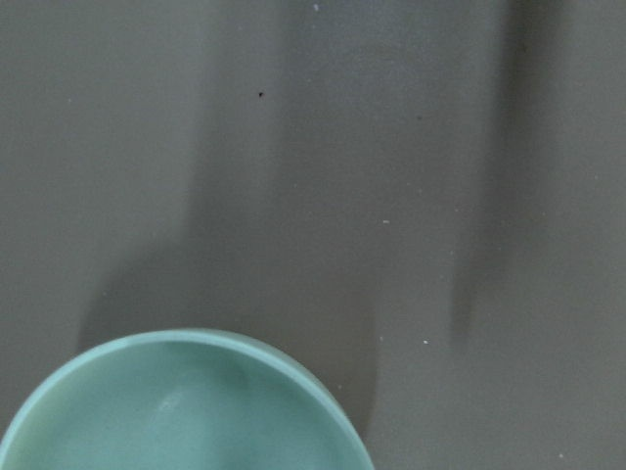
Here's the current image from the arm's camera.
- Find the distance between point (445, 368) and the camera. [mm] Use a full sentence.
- From the lens, point (445, 368) is about 197 millimetres away.
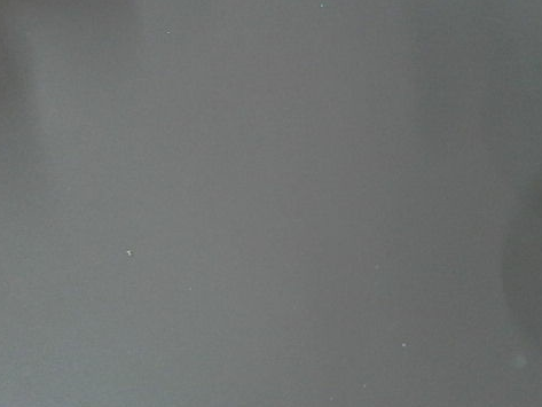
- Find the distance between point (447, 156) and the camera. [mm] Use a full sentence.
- From the lens, point (447, 156) is about 334 millimetres away.
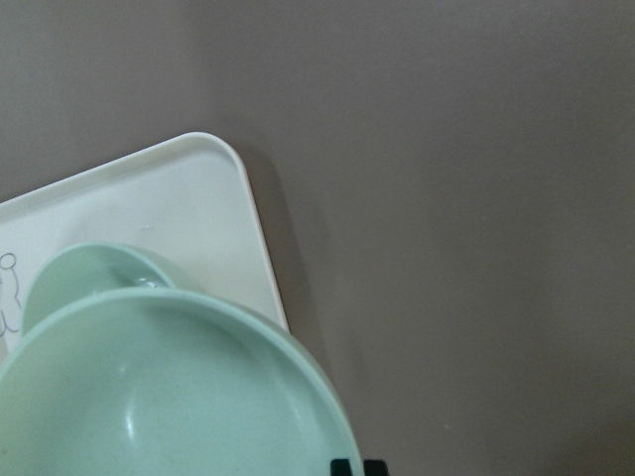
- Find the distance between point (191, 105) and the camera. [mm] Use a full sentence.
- From the lens, point (191, 105) is about 305 millimetres away.
